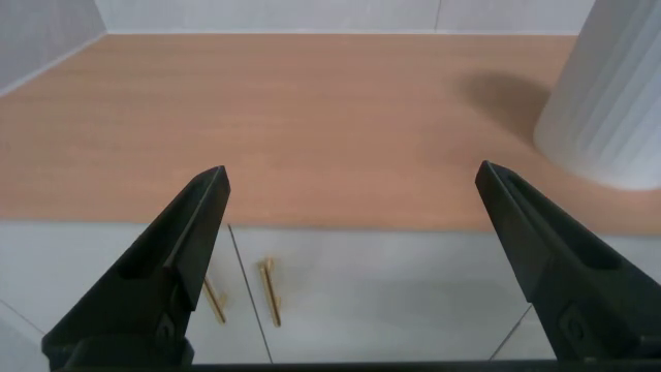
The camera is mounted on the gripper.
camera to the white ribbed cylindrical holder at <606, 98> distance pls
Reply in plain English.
The white ribbed cylindrical holder at <606, 98> sits 325 millimeters from the camera.
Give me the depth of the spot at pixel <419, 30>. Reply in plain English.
The spot at pixel <419, 30> appears at a camera distance of 780 millimeters.
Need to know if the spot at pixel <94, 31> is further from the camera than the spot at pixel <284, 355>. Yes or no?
yes
